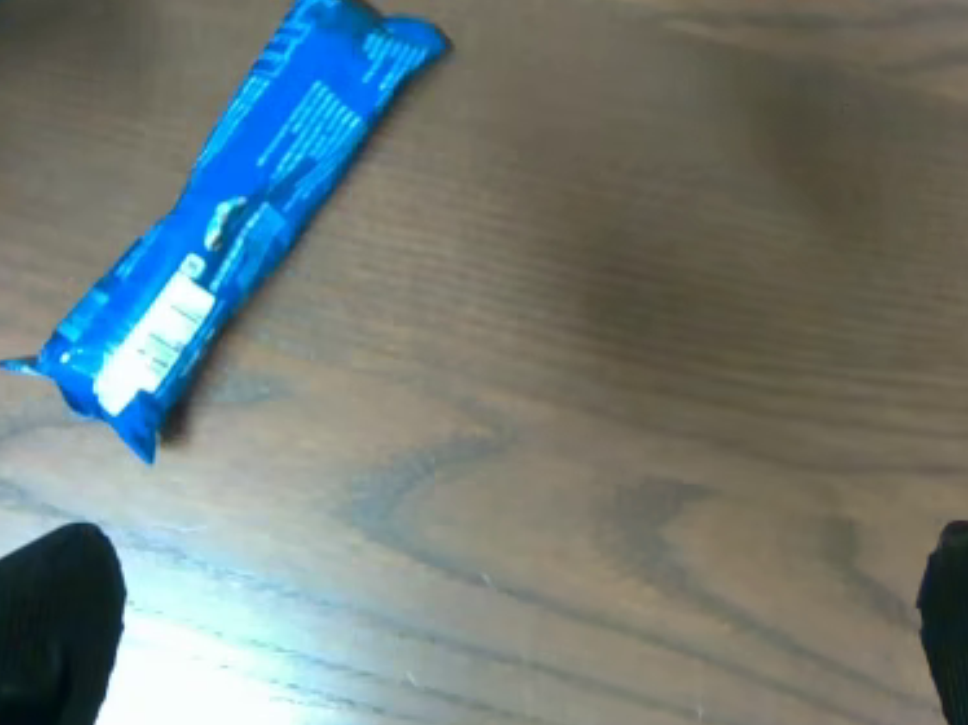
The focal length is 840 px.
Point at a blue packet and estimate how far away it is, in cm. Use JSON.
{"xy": [342, 55], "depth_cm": 28.6}
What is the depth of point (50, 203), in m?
0.310
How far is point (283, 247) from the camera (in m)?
0.303
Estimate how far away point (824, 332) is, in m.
0.326
